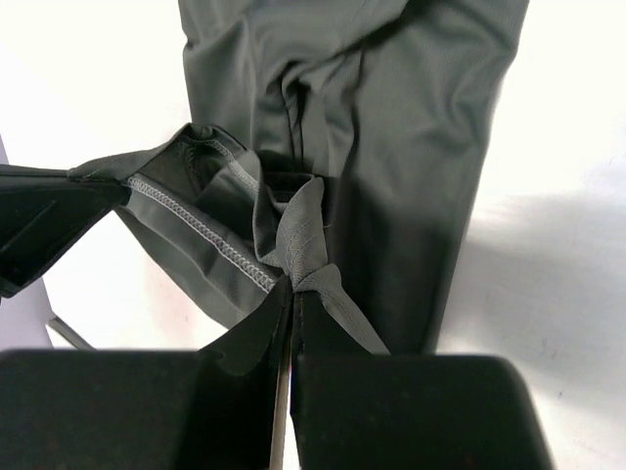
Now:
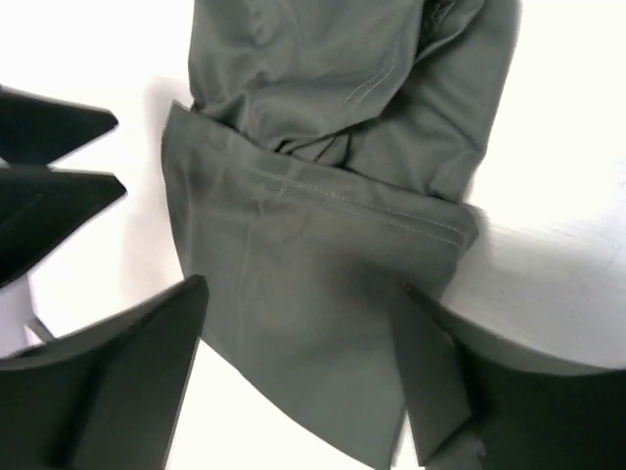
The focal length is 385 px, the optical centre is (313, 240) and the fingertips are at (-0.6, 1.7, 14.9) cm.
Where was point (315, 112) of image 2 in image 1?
[325, 24]
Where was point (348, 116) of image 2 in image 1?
[362, 23]
